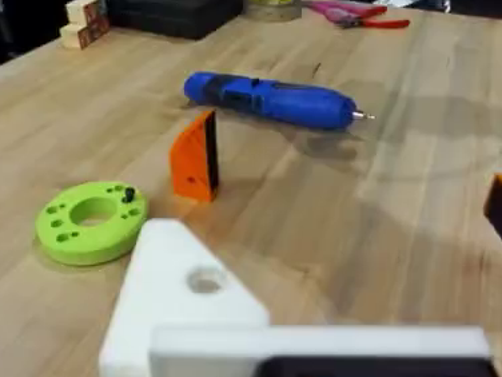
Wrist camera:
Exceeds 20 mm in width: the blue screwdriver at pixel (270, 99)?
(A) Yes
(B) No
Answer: (A)
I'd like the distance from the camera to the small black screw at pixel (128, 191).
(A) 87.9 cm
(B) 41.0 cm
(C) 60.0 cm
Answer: (B)
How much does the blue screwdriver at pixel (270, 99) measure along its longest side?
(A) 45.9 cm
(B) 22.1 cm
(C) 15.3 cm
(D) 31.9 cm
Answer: (B)
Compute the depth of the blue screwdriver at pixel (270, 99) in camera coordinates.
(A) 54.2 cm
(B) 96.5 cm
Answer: (A)
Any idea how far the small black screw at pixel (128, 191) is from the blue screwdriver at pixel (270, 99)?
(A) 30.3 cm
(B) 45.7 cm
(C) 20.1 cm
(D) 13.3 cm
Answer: (C)
